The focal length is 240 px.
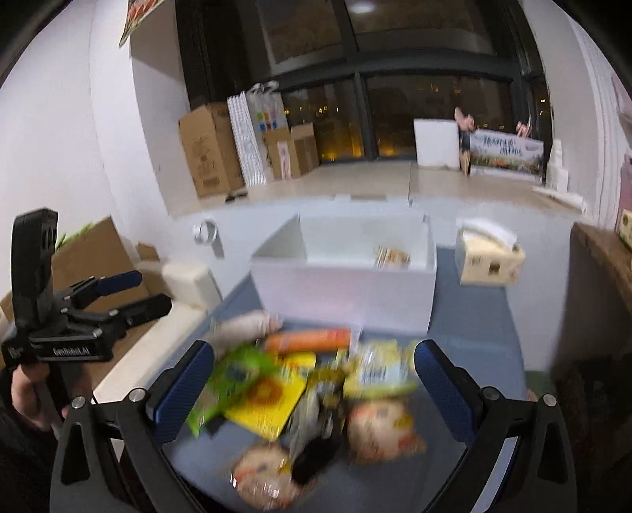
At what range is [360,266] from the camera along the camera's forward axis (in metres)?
0.307

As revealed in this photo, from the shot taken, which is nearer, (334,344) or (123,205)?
(334,344)

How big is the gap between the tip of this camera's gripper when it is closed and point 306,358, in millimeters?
205

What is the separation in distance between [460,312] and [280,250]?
0.354 meters

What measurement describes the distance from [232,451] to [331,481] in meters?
0.125

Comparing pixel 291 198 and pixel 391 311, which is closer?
pixel 391 311

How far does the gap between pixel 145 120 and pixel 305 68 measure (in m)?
0.725

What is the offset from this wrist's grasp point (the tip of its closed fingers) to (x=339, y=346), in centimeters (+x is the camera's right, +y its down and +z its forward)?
(3.6, 6.1, 18.2)

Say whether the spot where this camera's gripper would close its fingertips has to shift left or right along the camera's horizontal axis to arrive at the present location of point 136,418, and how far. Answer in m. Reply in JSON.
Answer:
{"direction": "left", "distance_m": 0.055}

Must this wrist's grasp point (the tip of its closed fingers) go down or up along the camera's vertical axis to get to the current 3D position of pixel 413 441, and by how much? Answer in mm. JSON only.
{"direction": "down", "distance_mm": 140}

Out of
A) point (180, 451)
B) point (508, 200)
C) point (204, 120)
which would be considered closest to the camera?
point (180, 451)

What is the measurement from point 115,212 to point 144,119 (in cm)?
67.0

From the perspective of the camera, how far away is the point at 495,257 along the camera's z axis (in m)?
0.347

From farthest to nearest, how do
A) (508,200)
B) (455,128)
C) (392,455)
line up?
(455,128)
(508,200)
(392,455)

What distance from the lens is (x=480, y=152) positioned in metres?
0.575

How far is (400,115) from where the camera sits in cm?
82.0

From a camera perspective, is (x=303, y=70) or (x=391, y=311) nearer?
(x=391, y=311)

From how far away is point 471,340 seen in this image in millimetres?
298

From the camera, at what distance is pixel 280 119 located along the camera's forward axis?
96.2 cm

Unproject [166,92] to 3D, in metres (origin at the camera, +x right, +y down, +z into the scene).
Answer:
(-0.635, -0.795, 0.698)

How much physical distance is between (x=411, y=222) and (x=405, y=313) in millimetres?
207

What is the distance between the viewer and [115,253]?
686 millimetres

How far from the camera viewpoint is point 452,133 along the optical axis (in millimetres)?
629

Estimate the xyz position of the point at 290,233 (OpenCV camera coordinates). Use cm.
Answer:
(-4.6, -8.4, 51.0)

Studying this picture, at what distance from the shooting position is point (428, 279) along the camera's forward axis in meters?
0.280

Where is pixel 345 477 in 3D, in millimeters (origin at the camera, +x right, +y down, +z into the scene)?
(35, 217, 188)

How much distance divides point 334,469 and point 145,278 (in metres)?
1.302
